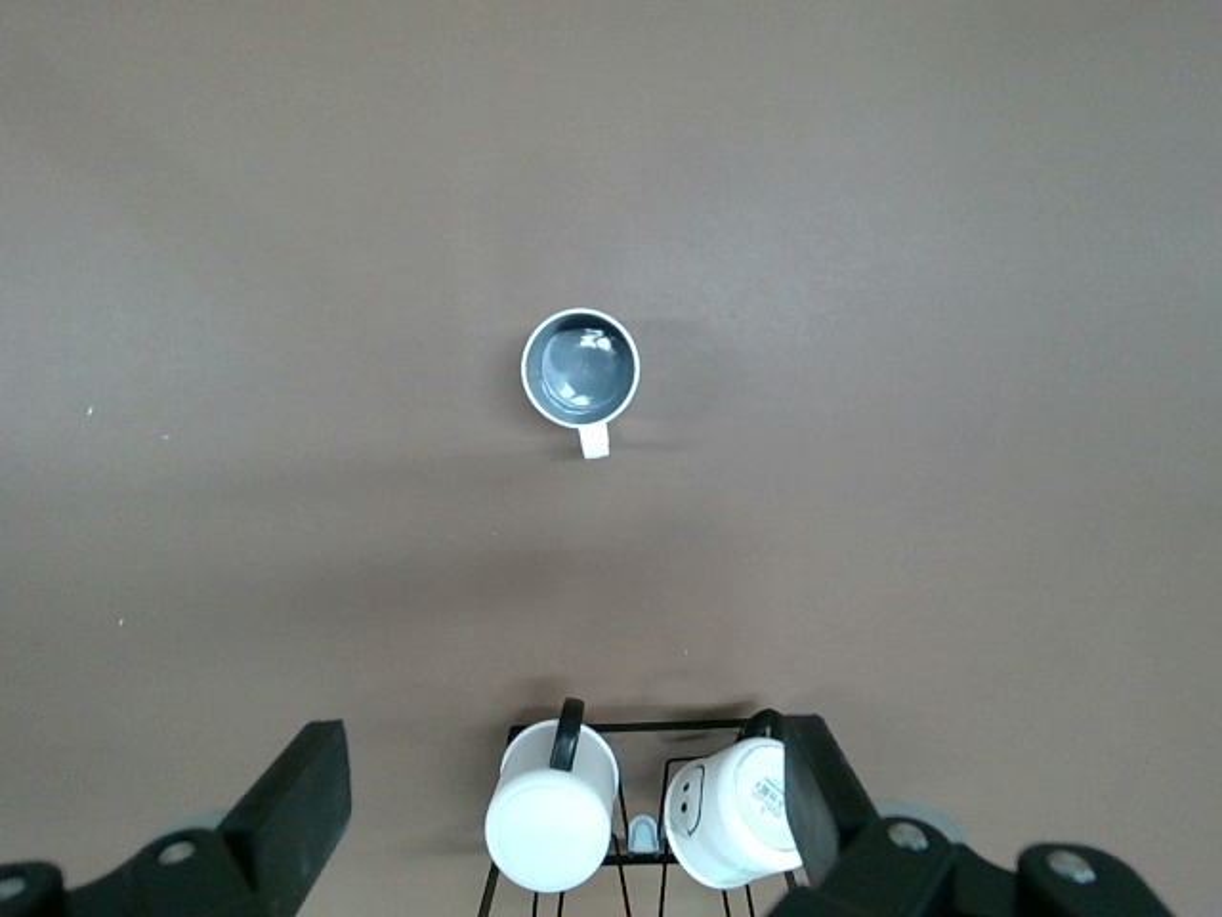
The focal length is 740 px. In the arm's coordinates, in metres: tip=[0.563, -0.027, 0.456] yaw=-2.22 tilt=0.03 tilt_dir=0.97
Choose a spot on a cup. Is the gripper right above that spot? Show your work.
Cup: pixel (548, 812)
Spot straight below the gripper: (615, 467)
Gap right in the image: about -0.044 m
Gap up in the image: about -0.213 m
Image right, in the arm's axes = (cos(yaw), sin(yaw)) = (cos(-2.22), sin(-2.22)) = (-0.605, -0.797)
Image up, in the arm's axes = (-sin(yaw), cos(yaw)) = (0.797, -0.605)
Move = gap right * image right + gap up * image up = -0.044 * (-0.605, -0.797) + (-0.213) * (0.797, -0.605) = (-0.143, 0.164) m
Target = tip + move = (0.563, -0.027) + (-0.143, 0.164) = (0.420, 0.137) m
Length of the move = sqrt((-0.143)^2 + 0.164^2) = 0.218 m
Lined up (within 0.02 m)? 0.218 >= 0.02, so no
